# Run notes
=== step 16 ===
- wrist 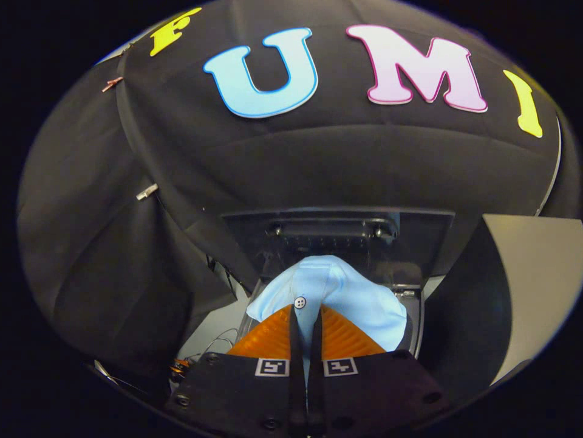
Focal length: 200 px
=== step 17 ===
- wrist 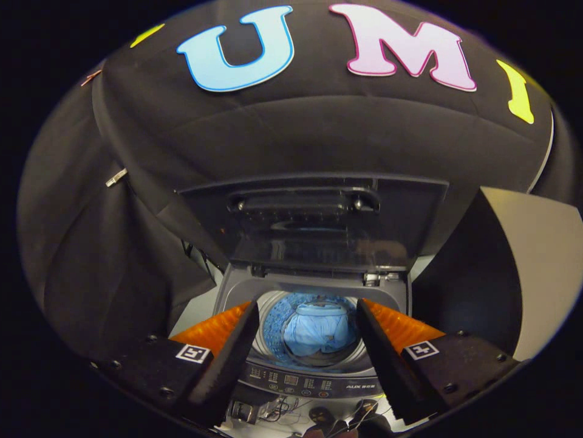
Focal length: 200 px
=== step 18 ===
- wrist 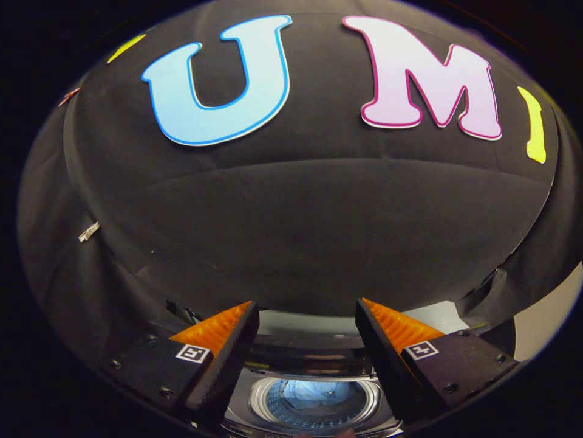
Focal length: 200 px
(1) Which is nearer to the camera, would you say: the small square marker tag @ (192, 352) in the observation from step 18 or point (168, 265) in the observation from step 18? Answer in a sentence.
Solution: Of the small square marker tag @ (192, 352) in the observation from step 18 and point (168, 265) in the observation from step 18, the camera is closer to the small square marker tag @ (192, 352) in the observation from step 18.
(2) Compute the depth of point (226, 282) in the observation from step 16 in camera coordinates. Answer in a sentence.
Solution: Point (226, 282) in the observation from step 16 is at a depth of 108.1 cm.
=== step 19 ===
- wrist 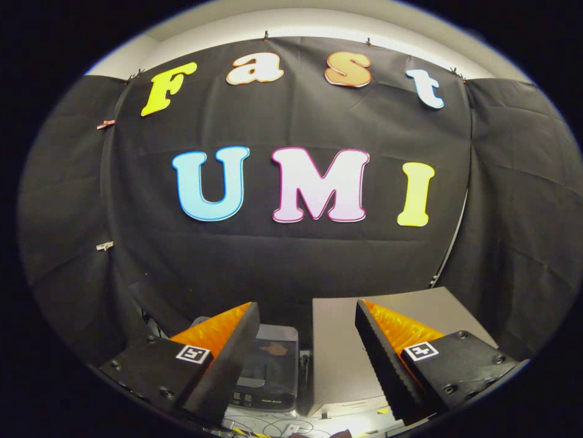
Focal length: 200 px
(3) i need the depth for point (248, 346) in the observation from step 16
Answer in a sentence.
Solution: The photo places point (248, 346) in the observation from step 16 at a depth of 8.1 cm.
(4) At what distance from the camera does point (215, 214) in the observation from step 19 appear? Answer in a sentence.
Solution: Point (215, 214) in the observation from step 19 lies at roughly 75.3 cm from the camera.
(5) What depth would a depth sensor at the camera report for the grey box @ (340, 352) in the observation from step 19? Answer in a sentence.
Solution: The range from the camera to the grey box @ (340, 352) in the observation from step 19 is 25.9 cm.
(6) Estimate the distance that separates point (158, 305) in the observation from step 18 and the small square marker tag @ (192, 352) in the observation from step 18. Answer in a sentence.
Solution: The 3D distance between point (158, 305) in the observation from step 18 and the small square marker tag @ (192, 352) in the observation from step 18 comes to 92.0 cm.
